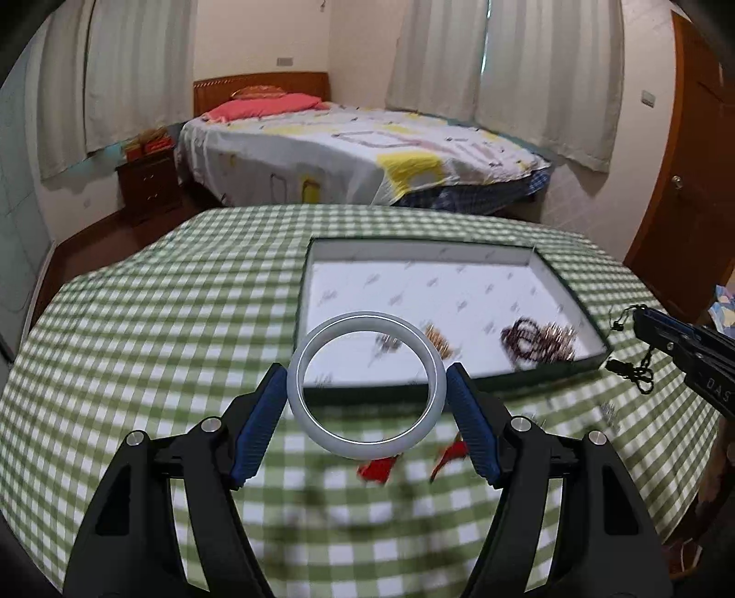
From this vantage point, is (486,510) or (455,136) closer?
(486,510)

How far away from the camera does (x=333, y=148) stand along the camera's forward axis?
609 millimetres

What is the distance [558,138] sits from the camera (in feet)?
3.912

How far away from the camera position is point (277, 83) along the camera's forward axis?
6.365 feet

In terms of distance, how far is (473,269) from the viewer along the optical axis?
37.4 centimetres

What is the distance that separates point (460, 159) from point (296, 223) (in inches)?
21.90

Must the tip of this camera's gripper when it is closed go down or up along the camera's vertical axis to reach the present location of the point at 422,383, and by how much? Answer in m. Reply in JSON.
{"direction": "down", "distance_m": 0.028}

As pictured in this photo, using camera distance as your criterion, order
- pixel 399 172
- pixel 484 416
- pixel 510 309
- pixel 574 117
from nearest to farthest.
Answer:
1. pixel 484 416
2. pixel 510 309
3. pixel 399 172
4. pixel 574 117

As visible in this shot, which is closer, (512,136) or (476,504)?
(476,504)

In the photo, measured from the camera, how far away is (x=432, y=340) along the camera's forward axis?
0.263 meters

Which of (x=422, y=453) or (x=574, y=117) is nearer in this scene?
(x=422, y=453)

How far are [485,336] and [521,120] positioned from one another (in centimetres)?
168.4

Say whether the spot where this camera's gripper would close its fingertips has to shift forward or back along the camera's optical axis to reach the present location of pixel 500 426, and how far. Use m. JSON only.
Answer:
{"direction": "back", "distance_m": 0.056}

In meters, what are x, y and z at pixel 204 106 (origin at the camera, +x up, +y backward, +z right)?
(1.523, -1.598, -1.311)

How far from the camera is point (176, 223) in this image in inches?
59.49

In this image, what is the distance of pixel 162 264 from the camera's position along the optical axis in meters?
0.339

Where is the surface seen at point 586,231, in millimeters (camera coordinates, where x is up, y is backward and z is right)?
(415, -1356, 1377)

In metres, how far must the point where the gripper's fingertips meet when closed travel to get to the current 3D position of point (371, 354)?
0.126

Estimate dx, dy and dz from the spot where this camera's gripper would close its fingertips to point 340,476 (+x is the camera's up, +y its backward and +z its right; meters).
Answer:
(-0.091, -0.039, -0.019)

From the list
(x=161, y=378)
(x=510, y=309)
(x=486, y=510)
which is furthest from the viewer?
(x=510, y=309)

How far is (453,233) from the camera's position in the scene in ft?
1.593

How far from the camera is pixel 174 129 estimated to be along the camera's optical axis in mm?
1513

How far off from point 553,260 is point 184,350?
1.855ft

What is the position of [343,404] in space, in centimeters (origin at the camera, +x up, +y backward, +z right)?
(-8.5, -21.2, -2.0)

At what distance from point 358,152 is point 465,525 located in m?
0.655

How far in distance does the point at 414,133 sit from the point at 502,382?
105.3 cm

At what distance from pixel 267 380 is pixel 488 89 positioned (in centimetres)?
201.0
